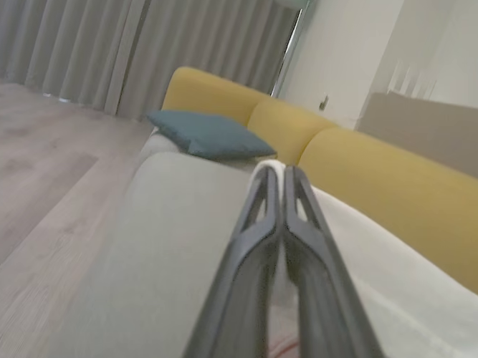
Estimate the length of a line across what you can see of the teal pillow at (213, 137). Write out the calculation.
True size ≈ 50.7 cm
Opposite edges: (158, 130), (267, 144)
Size in pixels = √((267 − 158)² + (144 − 130)²) = 110 px
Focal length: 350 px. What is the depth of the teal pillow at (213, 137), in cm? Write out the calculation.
Depth = focal length × true size ÷ size in pixels = 350 × 50.7 ÷ 110 = 161.3 cm
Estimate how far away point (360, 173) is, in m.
1.060
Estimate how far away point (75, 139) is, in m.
2.201
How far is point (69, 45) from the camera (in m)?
3.108
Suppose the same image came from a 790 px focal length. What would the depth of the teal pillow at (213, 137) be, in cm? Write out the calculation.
Depth = focal length × true size ÷ size in pixels = 790 × 50.7 ÷ 110 = 364.1 cm
